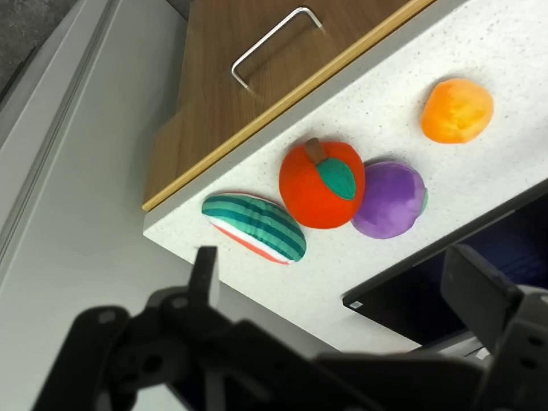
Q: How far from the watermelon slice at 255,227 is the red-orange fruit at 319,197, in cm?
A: 10.1 cm
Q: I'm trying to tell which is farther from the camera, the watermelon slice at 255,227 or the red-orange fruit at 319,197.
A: The watermelon slice
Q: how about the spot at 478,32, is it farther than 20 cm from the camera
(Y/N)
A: Y
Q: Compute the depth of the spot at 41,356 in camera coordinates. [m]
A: 0.350 m
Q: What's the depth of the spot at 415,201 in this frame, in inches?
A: 15.5 in
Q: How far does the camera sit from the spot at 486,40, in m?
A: 0.344 m
